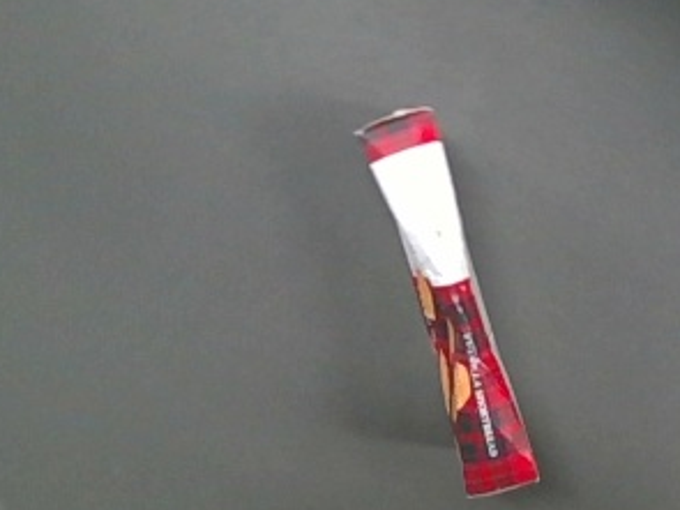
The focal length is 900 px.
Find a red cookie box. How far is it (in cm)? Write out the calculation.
Pixel: (452, 308)
Edge pixels: (393, 114), (508, 489)
Span in the image = √((508 − 393)² + (489 − 114)²) = 392 px
Actual span ≈ 21.4 cm
Distance from the camera = focal length × actual span / span in the image = 900 × 21.4 / 392 = 49.1 cm
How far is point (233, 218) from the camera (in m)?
0.58
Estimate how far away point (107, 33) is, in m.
0.56
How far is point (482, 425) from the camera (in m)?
0.49
